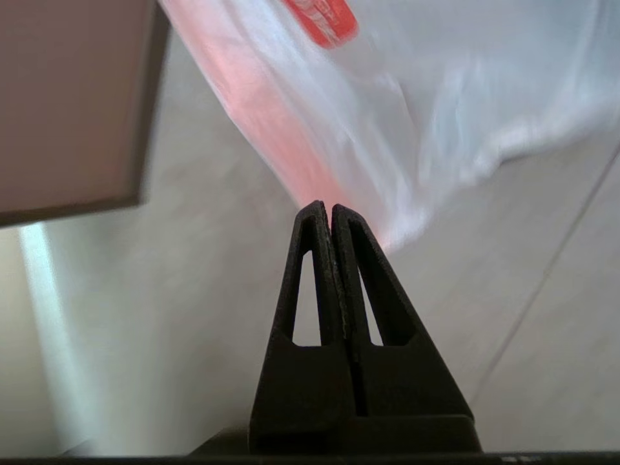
Q1. Distance of the spot at pixel (486, 297) from the lens?
A1. Looks like 488mm.

Q2. Estimate the distance that separates the spot at pixel (499, 296) and the spot at pixel (250, 181).
A2. Roughly 370mm in a straight line.

Q3. what is distance of the spot at pixel (157, 90) to the camera
A3. 675mm, roughly.

Q4. Which lies at a shorter distance from the camera: the spot at pixel (11, 132) or the spot at pixel (217, 206)?
A4. The spot at pixel (11, 132) sits closer.

Q5. Estimate how far from the lens the spot at pixel (95, 360) is.
A5. Maybe 941mm.

Q6. Measure how far the spot at pixel (11, 132) and the spot at pixel (486, 297) are from each other.
A6. Best guess: 639mm.

